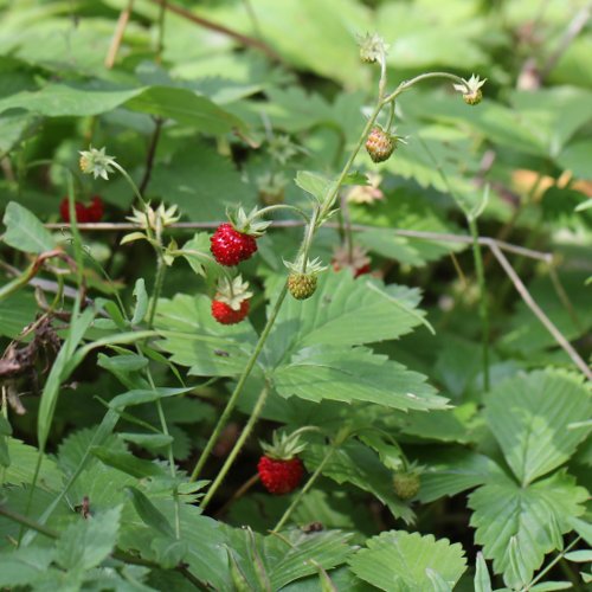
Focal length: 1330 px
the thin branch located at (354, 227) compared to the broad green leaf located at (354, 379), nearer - The broad green leaf
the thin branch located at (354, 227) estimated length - 7 inches
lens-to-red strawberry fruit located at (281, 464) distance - 14 inches
